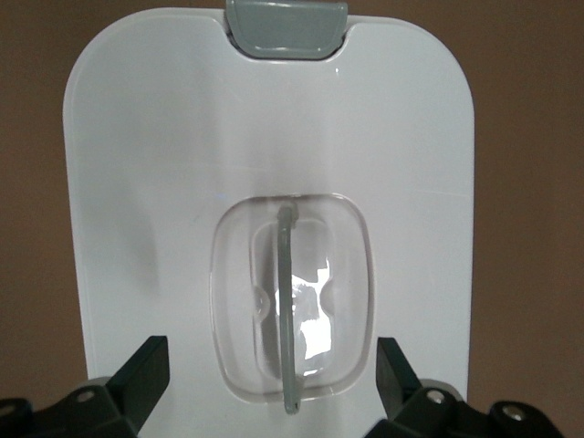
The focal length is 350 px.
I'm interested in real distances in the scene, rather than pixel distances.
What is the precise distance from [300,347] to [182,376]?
0.07 metres

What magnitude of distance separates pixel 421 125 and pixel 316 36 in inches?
3.07

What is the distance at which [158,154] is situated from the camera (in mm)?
187

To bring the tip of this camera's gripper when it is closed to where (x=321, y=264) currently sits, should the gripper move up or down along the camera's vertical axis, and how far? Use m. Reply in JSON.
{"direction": "up", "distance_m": 0.038}

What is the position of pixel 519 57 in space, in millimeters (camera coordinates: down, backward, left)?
(-182, -383, -246)

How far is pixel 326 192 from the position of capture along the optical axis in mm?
204

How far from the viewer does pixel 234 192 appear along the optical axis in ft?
0.64

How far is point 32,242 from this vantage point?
32.1cm

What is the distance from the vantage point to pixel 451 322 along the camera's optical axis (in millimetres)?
226

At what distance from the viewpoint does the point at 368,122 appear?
201mm

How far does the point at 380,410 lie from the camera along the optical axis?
0.23 meters

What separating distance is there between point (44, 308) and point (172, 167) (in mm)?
244

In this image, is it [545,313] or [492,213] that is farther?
[545,313]

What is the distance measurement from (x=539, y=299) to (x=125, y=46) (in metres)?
0.48

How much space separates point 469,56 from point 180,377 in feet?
1.33

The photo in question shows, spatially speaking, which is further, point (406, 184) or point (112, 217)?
point (406, 184)

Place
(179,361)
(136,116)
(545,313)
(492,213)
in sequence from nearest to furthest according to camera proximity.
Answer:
(136,116), (179,361), (492,213), (545,313)

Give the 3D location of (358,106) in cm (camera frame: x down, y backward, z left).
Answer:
(-6.6, -19.9, -3.6)

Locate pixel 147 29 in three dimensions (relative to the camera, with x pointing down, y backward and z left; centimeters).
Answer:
(-9.8, -17.8, 7.5)

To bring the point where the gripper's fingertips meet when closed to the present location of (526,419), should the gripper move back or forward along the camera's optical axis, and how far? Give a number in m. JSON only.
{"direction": "back", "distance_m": 0.072}

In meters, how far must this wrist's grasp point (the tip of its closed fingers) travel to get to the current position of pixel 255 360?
0.05

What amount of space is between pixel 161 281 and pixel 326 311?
0.10 metres

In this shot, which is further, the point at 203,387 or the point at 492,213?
the point at 492,213

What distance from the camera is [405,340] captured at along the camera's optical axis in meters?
0.23

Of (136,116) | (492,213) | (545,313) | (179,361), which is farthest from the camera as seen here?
(545,313)

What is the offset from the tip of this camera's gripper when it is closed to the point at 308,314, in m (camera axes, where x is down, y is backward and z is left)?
(-0.007, -0.050, -0.019)

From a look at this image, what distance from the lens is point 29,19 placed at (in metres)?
0.30
